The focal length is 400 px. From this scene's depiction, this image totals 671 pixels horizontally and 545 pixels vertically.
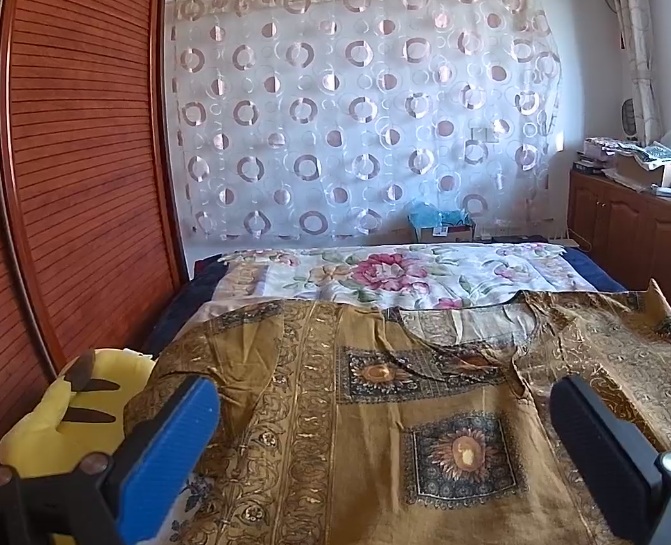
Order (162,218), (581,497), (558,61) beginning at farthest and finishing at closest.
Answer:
(558,61), (162,218), (581,497)

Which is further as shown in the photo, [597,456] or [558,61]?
[558,61]

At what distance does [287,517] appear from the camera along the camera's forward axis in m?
0.24

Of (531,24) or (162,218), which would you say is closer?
(162,218)

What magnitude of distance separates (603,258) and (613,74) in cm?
121.4

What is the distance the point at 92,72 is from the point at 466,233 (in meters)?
1.82

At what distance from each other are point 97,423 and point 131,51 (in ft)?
3.42

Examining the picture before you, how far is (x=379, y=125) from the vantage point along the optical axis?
204.0 cm

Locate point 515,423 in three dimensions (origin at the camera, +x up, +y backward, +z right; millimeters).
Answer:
(-134, -301, 153)

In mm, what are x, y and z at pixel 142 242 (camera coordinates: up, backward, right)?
(91, -1140, -612)

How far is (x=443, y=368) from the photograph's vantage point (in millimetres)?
400

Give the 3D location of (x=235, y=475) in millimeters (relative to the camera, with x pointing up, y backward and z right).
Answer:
(-154, -267, -80)

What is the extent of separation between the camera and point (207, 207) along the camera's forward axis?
2249mm

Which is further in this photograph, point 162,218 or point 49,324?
point 162,218

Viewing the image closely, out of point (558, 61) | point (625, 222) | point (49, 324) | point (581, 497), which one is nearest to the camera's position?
point (581, 497)

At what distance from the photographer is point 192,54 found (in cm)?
191.0

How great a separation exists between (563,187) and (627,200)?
574 mm

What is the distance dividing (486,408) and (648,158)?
1.76 metres

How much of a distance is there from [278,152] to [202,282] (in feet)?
3.63

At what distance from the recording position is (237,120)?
2.05 metres

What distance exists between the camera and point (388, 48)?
187.2cm

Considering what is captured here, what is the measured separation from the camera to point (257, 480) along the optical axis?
0.884ft

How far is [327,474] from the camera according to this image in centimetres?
28.0
